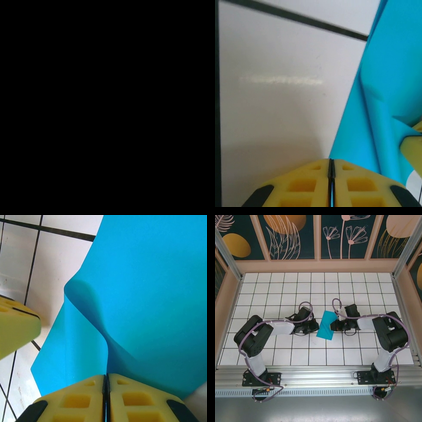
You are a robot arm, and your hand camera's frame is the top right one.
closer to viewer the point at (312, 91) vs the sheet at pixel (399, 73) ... point at (312, 91)
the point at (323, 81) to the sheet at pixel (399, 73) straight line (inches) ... 2.7
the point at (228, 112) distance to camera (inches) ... 2.7
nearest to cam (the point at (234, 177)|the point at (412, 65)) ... point at (234, 177)
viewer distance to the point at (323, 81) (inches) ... 3.5
